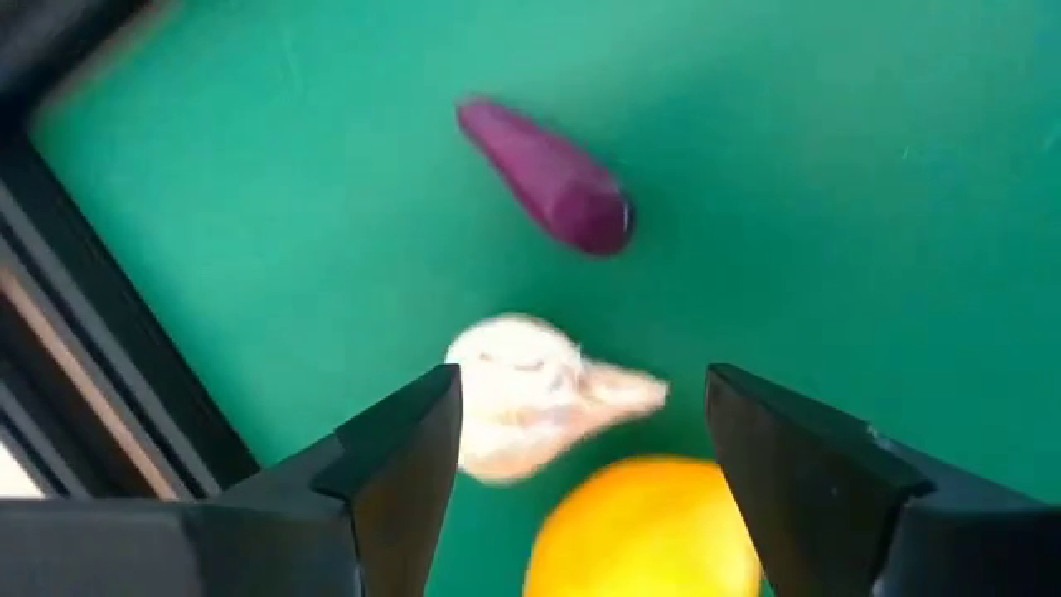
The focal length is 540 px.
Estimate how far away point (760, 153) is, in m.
0.146
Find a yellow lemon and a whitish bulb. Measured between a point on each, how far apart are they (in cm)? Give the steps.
Yellow lemon: pixel (642, 536), depth ~ 13.6 cm
Whitish bulb: pixel (547, 397), depth ~ 15.2 cm
Gap across the image ~ 4.0 cm
Depth gap = 15.2 - 13.6 = 1.6 cm
Straight-line distance = sqrt(gap across the image**2 + depth gap**2) = sqrt(4.0**2 + 1.6**2) = 4.3 cm
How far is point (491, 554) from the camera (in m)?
0.198
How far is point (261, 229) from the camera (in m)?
0.178
